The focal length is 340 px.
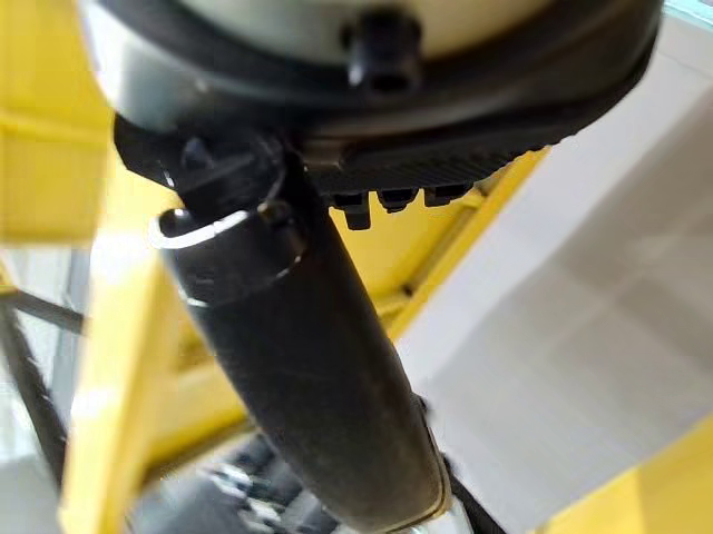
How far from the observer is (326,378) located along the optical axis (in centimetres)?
6.8

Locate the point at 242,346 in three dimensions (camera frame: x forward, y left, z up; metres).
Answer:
(0.064, 0.022, -0.013)

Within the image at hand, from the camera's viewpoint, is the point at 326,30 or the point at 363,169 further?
the point at 363,169

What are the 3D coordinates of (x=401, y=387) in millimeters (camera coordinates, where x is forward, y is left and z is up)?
(78, -10, -26)

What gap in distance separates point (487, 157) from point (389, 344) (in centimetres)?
4.4

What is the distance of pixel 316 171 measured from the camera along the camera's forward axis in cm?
6.6

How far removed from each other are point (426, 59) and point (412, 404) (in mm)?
72

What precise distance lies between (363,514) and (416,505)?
1.5 centimetres

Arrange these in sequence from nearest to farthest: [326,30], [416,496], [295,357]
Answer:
[326,30] → [295,357] → [416,496]

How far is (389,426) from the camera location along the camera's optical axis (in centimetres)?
7.6

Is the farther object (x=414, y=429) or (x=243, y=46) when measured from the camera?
(x=414, y=429)

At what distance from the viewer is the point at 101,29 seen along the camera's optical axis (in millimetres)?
45

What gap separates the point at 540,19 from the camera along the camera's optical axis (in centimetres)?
4.8

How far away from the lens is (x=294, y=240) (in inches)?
2.28

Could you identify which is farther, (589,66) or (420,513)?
(420,513)

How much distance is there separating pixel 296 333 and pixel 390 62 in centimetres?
4.6

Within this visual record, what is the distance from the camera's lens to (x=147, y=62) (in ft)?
0.155

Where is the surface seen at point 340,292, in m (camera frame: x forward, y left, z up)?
(0.064, 0.003, -0.003)

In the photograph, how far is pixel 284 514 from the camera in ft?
0.566

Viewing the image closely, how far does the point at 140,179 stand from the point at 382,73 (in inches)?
5.21

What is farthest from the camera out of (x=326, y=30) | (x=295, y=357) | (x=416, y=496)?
(x=416, y=496)

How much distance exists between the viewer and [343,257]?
6.8cm
